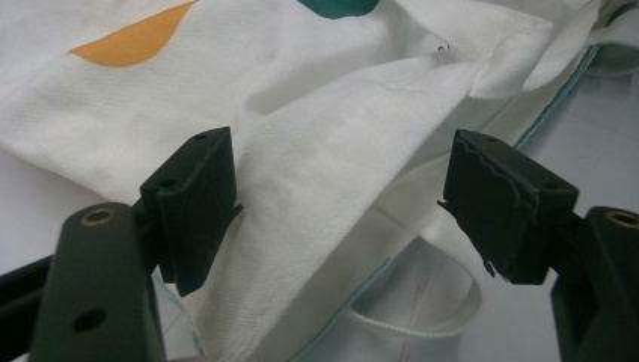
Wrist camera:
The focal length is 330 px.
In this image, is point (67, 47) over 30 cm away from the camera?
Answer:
no
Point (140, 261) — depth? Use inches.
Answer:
2.4 in
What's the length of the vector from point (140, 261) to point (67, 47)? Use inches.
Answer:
7.1 in
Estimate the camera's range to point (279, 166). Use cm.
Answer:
10.6 cm
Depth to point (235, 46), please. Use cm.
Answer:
15.3 cm
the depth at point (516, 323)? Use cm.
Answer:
14.8 cm
